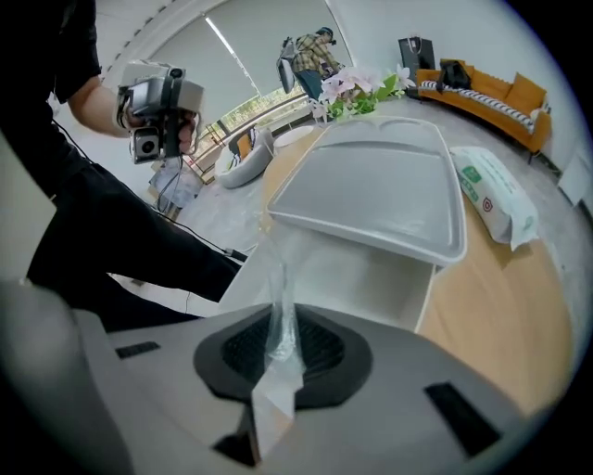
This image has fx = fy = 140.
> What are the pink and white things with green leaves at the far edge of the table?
Flowers
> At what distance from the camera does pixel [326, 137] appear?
~217mm.
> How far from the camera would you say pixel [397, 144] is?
~137mm.
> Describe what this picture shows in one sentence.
A fisheye view over a gripper shows a grey tray and a white open box on a wooden table, with a person in dark clothes holding a device on the left and an orange sofa in the background.
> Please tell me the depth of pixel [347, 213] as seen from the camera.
~122mm.
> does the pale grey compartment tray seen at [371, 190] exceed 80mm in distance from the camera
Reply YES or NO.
YES.
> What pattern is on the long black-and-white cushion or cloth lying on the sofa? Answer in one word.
Striped
